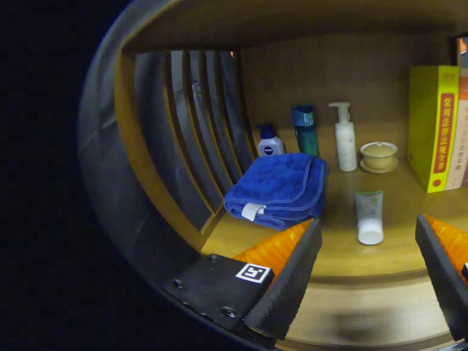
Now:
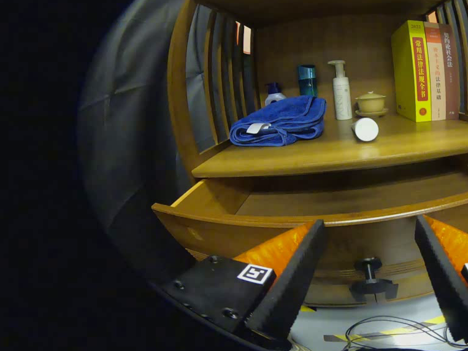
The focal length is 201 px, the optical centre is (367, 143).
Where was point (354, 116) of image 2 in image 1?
[359, 169]
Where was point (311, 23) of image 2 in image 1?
[309, 45]
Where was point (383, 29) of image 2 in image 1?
[400, 55]
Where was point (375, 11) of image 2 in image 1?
[393, 33]
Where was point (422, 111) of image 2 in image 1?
[436, 182]
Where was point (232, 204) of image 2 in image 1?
hidden
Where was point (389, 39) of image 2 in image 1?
[407, 72]
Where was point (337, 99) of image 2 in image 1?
[340, 150]
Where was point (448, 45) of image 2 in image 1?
out of view
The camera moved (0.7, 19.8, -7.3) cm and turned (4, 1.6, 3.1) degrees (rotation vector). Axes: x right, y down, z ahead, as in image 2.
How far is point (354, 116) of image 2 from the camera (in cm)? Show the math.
Match in image 1: (359, 169)
Lens distortion: too large to triangulate
Estimated depth ≈ 61.2 cm
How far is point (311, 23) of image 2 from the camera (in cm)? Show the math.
Match in image 1: (309, 45)
Lens distortion: too large to triangulate
Estimated depth ≈ 50.4 cm
